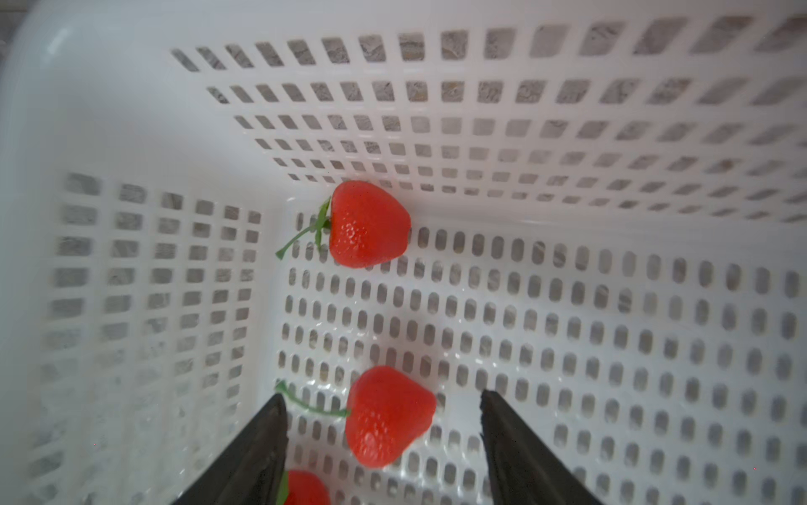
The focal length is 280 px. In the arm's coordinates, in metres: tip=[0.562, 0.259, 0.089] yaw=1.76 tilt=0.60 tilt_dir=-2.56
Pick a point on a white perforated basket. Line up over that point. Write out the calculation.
White perforated basket: pixel (584, 141)
Going straight down, the gripper lands at: (419, 356)
Gap right in the image ≈ 0.062 m
Gap up in the image ≈ 0.082 m
Image right, in the arm's axes = (cos(yaw), sin(yaw)) = (cos(1.76), sin(1.76)) = (-0.188, 0.982)
Image up, in the arm's axes = (-sin(yaw), cos(yaw)) = (-0.982, -0.188)
Move = gap right × image right + gap up × image up = 0.062 × (-0.188, 0.982) + 0.082 × (-0.982, -0.188) = (-0.092, 0.045) m
Goal = tip + move = (0.562, 0.259) + (-0.092, 0.045) = (0.470, 0.304) m
Distance to move = √((-0.092)² + 0.045²) = 0.102 m
Lined up already (within 0.02 m)? 0.102 ≥ 0.02, so no
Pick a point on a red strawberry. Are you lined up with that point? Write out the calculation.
Red strawberry: pixel (307, 488)
Going straight down, the gripper lands at: (419, 356)
Gap right in the image ≈ -0.061 m
Gap up in the image ≈ -0.069 m
Image right, in the arm's axes = (cos(yaw), sin(yaw)) = (cos(1.76), sin(1.76)) = (-0.188, 0.982)
Image up, in the arm's axes = (-sin(yaw), cos(yaw)) = (-0.982, -0.188)
Move = gap right × image right + gap up × image up = -0.061 × (-0.188, 0.982) + (-0.069) × (-0.982, -0.188) = (0.079, -0.047) m
Goal = tip + move = (0.562, 0.259) + (0.079, -0.047) = (0.641, 0.212) m
Distance to move = √(0.079² + (-0.047)²) = 0.092 m
Lined up (within 0.02 m)? 0.092 ≥ 0.02, so no
